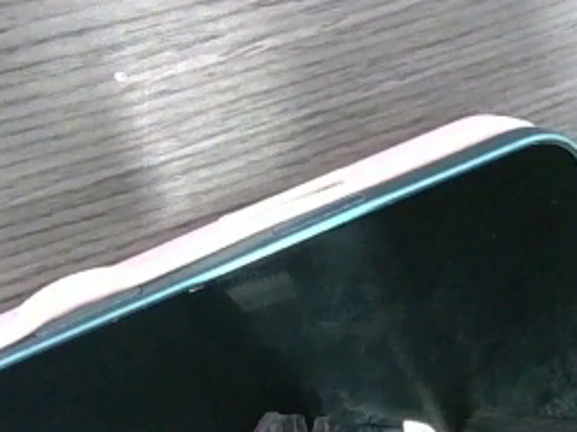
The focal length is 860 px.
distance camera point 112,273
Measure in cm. 14.4cm
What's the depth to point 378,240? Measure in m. 0.148m
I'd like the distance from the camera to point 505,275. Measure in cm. 15.8cm
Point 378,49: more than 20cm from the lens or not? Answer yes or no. no
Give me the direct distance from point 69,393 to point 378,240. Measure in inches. 2.2in
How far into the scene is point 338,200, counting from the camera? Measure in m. 0.149m
